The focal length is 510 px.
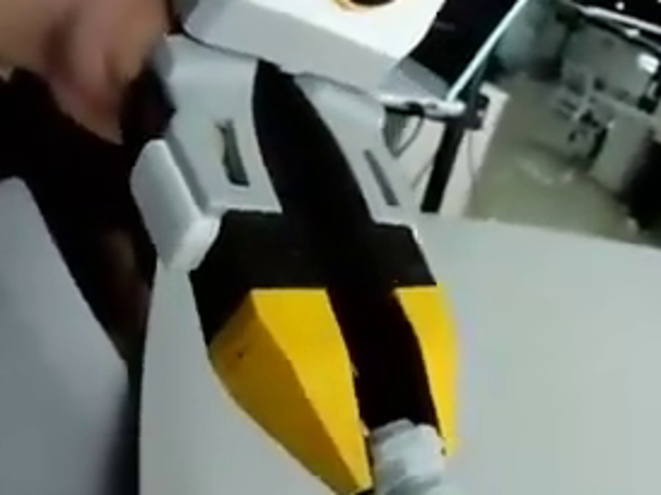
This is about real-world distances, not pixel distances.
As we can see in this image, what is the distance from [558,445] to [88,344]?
0.353 m

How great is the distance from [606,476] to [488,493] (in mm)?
109

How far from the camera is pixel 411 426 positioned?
4.14 inches

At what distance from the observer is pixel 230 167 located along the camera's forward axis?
12.2cm

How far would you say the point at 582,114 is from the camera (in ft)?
14.248

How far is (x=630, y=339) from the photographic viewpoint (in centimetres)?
49.7

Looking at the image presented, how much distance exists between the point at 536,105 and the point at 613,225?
212.9 centimetres

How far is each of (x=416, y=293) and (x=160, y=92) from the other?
8.8cm

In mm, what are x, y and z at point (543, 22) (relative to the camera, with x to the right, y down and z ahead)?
(2097, -2594, 4893)

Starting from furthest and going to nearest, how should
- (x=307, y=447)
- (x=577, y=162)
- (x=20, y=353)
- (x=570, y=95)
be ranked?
(x=570, y=95) → (x=577, y=162) → (x=20, y=353) → (x=307, y=447)

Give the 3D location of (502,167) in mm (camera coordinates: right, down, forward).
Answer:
(1191, -605, 3491)

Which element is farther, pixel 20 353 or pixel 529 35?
pixel 529 35

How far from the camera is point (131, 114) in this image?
0.139 m

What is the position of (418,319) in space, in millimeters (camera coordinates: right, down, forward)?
(21, 18, 121)

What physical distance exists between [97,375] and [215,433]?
0.307ft

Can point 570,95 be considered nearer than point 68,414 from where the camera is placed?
No

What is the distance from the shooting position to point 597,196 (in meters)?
3.492

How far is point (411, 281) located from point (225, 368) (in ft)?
0.170

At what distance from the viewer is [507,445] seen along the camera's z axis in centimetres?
33.3

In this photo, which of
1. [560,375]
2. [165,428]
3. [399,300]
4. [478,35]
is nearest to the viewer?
[399,300]

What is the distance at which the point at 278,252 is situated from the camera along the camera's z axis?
111 millimetres

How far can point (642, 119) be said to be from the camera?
3263 millimetres

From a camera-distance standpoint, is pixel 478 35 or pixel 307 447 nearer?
pixel 307 447
